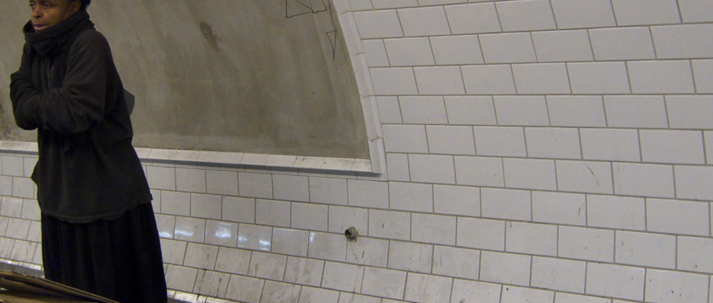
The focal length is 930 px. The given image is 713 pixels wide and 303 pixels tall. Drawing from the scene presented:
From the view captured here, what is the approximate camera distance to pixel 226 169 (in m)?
5.12

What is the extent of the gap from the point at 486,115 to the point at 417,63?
1.28 ft

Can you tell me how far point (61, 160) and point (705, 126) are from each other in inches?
103

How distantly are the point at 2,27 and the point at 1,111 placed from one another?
2.24 feet

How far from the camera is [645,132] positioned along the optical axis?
3708 mm

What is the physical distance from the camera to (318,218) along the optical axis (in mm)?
4727

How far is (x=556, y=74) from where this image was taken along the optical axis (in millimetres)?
3837

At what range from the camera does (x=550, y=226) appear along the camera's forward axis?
4.02 meters

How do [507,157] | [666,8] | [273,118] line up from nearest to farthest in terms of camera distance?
[666,8], [507,157], [273,118]

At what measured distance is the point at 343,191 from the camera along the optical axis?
15.2ft

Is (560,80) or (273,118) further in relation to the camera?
(273,118)

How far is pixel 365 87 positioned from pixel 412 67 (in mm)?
292

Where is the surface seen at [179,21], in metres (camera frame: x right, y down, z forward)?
(-0.99, -0.72, 5.11)

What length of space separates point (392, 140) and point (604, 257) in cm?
112

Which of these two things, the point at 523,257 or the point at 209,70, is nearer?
the point at 523,257

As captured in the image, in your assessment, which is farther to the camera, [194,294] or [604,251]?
[194,294]

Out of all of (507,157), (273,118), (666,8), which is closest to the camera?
(666,8)

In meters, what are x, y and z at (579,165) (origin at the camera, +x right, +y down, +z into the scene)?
(0.92, 0.06, 3.91)

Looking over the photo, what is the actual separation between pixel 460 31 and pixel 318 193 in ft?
3.98

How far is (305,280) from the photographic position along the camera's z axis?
186 inches

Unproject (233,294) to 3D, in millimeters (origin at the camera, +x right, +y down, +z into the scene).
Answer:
(-660, 768, 4972)

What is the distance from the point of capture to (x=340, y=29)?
4.37m

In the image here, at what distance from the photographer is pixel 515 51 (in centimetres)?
389
